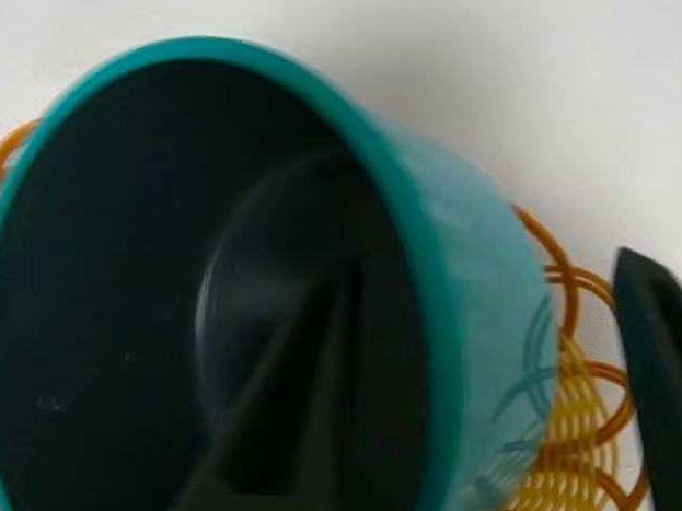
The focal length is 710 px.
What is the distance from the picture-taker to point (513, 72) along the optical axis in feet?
0.841

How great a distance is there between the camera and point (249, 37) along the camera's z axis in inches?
10.90

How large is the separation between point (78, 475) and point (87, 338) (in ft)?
0.070

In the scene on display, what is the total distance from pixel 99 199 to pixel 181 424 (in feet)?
0.130

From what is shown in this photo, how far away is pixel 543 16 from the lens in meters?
0.262

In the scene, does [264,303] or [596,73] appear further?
[596,73]

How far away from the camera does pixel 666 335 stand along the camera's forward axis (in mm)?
72

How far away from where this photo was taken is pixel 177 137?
115 mm

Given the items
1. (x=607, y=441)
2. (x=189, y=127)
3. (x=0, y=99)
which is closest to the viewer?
(x=189, y=127)

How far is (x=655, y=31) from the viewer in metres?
0.254

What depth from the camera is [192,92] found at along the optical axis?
4.36 inches

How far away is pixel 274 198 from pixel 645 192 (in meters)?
0.160

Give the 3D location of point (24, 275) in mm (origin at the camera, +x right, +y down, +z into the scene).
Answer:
(-59, 4, 141)

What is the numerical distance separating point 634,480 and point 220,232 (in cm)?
15.1

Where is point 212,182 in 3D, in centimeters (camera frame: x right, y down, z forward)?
(-2.1, -1.2, 12.1)

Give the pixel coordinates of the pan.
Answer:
(494,279)

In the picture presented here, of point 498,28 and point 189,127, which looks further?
point 498,28

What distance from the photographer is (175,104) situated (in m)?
0.112
